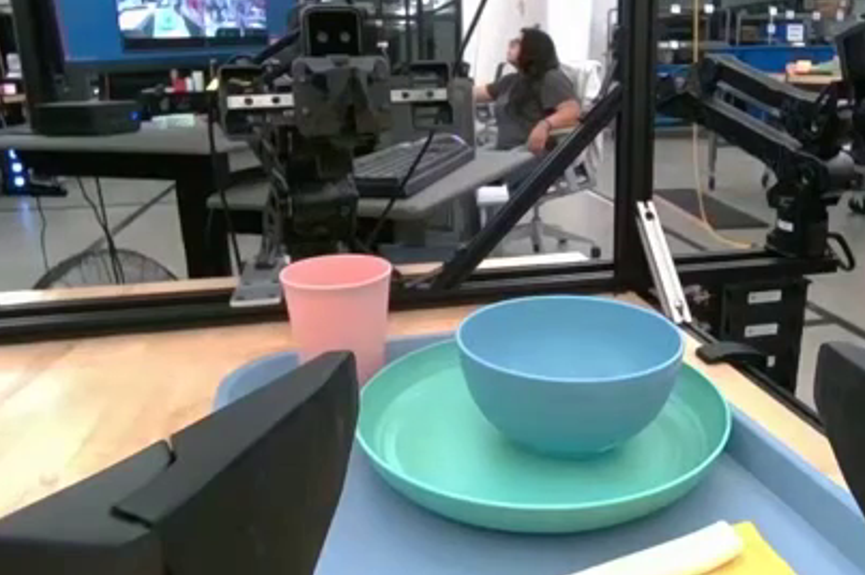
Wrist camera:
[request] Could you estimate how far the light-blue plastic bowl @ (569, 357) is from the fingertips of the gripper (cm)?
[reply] approx 40 cm
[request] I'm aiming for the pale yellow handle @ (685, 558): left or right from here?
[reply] The answer is right.
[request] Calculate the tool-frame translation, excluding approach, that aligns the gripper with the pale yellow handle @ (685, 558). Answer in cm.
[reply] To center the pale yellow handle @ (685, 558) on the tool axis, the gripper moves 8 cm to the right and 21 cm down.
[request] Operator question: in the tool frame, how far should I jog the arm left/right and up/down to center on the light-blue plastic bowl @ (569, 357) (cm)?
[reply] It's 3 cm to the right and 19 cm down in the gripper's frame.
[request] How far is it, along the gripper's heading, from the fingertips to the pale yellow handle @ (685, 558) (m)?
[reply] Still 0.18 m.
